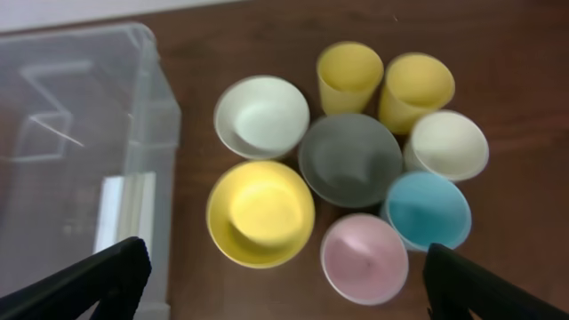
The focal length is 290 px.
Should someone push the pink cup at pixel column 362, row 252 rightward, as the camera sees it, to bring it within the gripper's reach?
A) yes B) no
B)
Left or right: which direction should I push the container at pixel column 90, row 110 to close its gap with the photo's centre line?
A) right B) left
A)
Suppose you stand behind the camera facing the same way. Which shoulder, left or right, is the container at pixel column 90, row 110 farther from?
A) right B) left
A)
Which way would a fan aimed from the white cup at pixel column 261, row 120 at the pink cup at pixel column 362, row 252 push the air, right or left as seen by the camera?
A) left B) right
B)
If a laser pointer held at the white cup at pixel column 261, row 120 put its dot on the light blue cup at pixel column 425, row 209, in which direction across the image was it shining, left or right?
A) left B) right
B)
